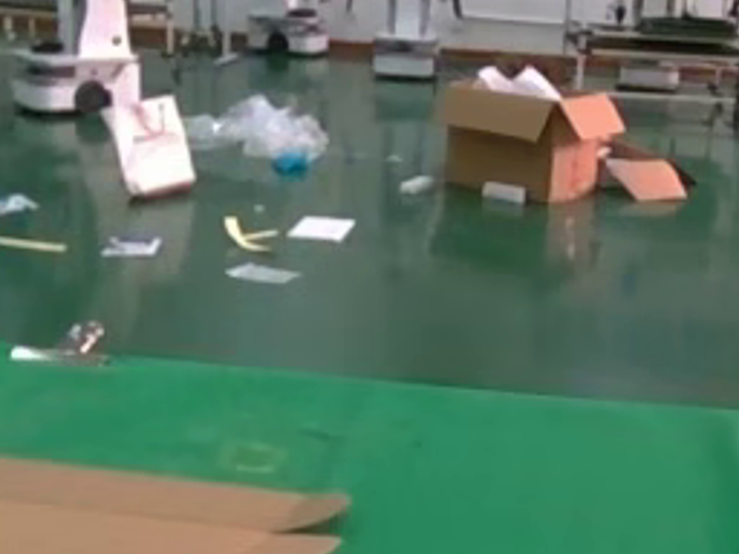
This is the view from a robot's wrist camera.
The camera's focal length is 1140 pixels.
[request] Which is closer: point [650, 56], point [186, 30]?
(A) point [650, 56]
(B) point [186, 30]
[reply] (A) point [650, 56]
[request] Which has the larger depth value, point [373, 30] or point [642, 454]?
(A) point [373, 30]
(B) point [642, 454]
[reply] (A) point [373, 30]
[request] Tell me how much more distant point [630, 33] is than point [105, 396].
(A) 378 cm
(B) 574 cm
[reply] (A) 378 cm
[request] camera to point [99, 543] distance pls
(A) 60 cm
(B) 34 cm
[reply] (A) 60 cm
